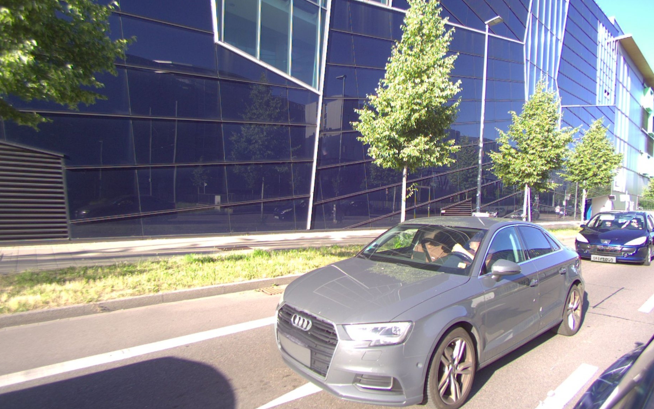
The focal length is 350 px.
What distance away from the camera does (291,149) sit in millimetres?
13472

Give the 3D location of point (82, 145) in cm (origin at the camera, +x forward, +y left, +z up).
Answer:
(922, 641, 148)

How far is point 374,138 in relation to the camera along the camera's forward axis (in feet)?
32.7

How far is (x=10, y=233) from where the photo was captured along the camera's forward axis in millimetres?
8408

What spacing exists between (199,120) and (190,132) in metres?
0.50

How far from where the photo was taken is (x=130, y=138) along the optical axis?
9.91m

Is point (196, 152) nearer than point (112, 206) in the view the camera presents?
No

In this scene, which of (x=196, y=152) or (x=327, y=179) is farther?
(x=327, y=179)

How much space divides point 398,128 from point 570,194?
32.0 meters

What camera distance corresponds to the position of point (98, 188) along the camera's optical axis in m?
9.48

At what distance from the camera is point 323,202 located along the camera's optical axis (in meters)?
14.5

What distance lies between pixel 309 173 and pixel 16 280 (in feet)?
32.1

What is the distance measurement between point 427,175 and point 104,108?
1508cm

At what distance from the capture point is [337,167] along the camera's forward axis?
15.0 metres

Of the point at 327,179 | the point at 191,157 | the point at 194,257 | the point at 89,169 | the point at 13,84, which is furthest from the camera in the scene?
the point at 327,179

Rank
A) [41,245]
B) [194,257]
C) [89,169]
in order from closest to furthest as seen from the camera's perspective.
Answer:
1. [194,257]
2. [41,245]
3. [89,169]

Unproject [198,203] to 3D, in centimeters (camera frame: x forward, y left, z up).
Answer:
(1125, 411, 3)

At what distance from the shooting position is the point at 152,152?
10.3m

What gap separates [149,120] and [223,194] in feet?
10.1

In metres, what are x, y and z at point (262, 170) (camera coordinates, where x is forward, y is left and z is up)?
(12.72, 2.33, 1.18)

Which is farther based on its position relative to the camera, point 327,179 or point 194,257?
point 327,179

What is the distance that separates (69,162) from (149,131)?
2.14 m

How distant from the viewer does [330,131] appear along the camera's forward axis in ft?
48.0
